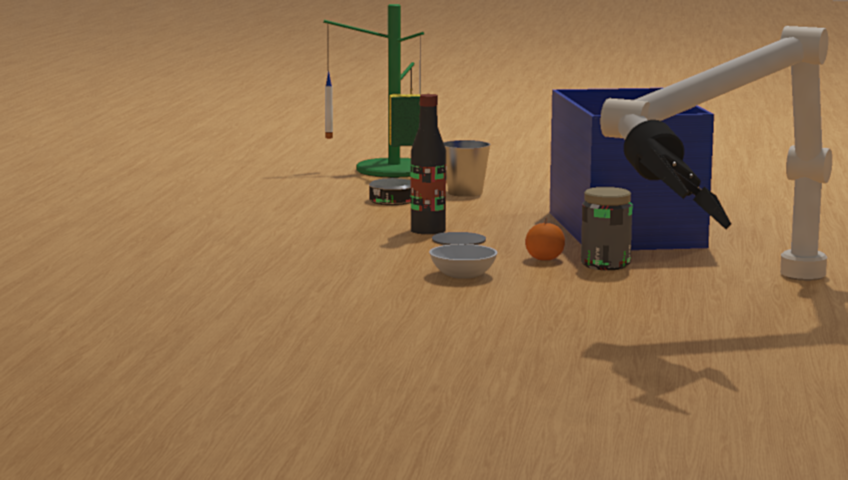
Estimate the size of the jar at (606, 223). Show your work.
Actual size ≈ 12.8 cm
Edges: (605, 270), (607, 187)
Apparent size = √((607 - 605)² + (270 - 187)²) = 83 px
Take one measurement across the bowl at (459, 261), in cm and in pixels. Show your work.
Actual size ≈ 9.0 cm
Edges: (433, 261), (493, 261)
Apparent size = 493 - 433 = 60 px
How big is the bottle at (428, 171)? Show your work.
Actual size ≈ 23.4 cm
Edges: (428, 94), (428, 234)
Apparent size = 234 - 94 = 140 px
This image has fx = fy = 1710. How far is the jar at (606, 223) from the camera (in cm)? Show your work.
Distance = focal length × actual size / apparent size = 1710 × 12.8 / 83 = 263.7 cm
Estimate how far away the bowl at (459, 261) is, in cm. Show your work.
Distance = focal length × actual size / apparent size = 1710 × 9.0 / 60 = 256.5 cm
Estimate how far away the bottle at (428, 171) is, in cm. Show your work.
Distance = focal length × actual size / apparent size = 1710 × 23.4 / 140 = 285.8 cm
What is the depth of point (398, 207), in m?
3.075
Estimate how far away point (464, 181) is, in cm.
315.9
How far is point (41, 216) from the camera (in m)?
2.990
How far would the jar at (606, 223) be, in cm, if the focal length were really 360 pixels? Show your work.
Distance = focal length × actual size / apparent size = 360 × 12.8 / 83 = 55.5 cm
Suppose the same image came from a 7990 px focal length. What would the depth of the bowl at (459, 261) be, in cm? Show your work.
Distance = focal length × actual size / apparent size = 7990 × 9.0 / 60 = 1198.5 cm
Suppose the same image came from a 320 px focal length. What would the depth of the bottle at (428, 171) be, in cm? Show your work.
Distance = focal length × actual size / apparent size = 320 × 23.4 / 140 = 53.5 cm
